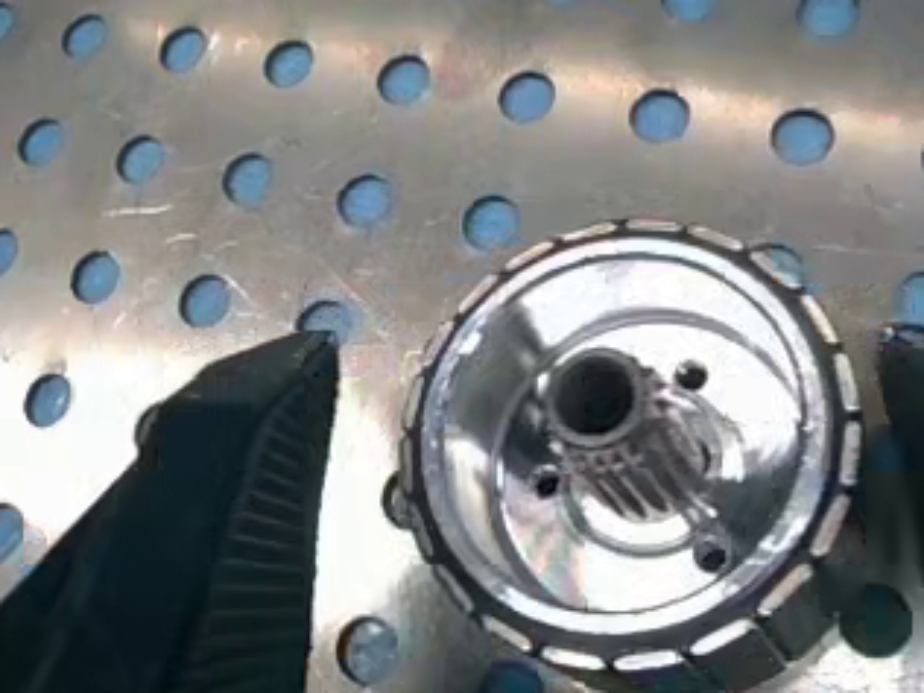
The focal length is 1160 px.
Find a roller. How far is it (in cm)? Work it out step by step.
Pixel: (627, 478)
Edges: (583, 676), (673, 226)
Apparent size = sqrt((673 - 583)**2 + (676 - 226)**2) = 459 px
True size ~ 4.0 cm
Depth = focal length * true size / apparent size = 1160 * 4.0 / 459 = 10.1 cm
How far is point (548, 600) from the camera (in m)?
0.098
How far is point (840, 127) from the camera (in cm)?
13.0
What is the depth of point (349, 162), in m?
0.144
